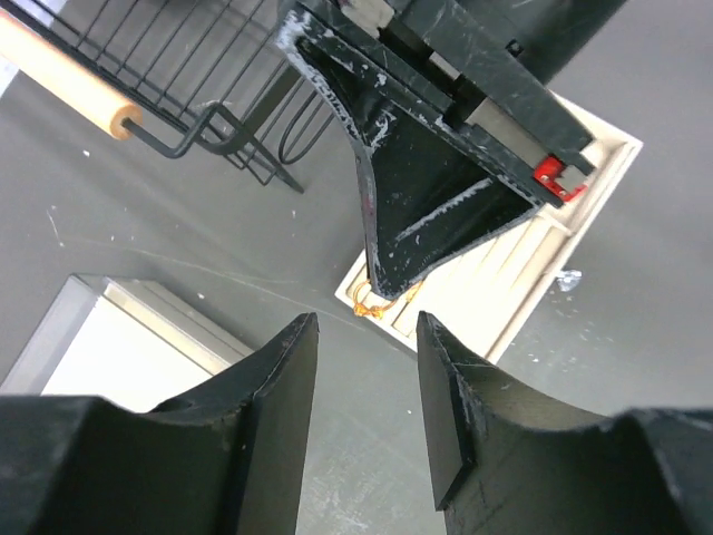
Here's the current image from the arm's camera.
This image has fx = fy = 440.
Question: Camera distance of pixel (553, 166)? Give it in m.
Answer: Depth: 0.125 m.

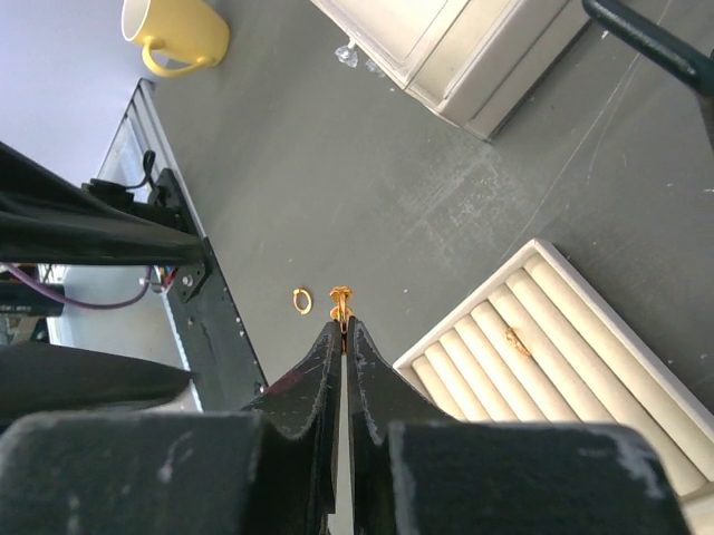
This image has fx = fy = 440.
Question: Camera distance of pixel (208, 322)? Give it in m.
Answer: Depth: 0.523 m.

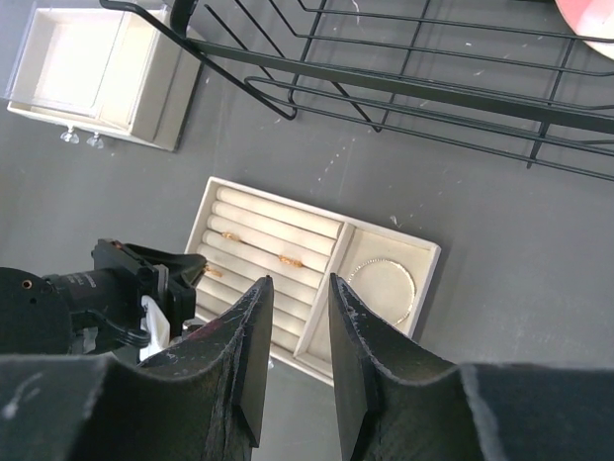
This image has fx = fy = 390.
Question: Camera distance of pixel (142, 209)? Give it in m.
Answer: Depth: 0.459 m.

